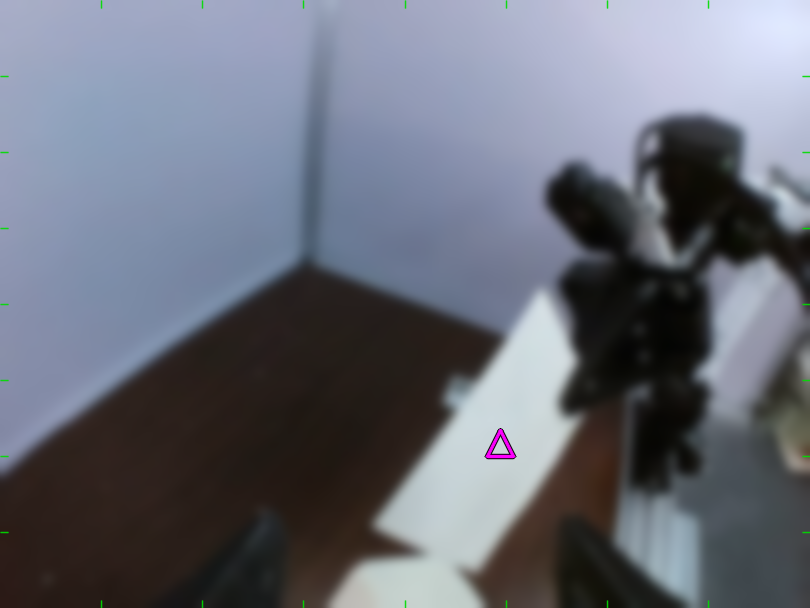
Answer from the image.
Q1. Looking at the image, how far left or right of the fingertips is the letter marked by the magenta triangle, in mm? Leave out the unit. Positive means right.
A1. 38

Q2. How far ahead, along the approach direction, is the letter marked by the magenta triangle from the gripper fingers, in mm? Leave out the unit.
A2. 88

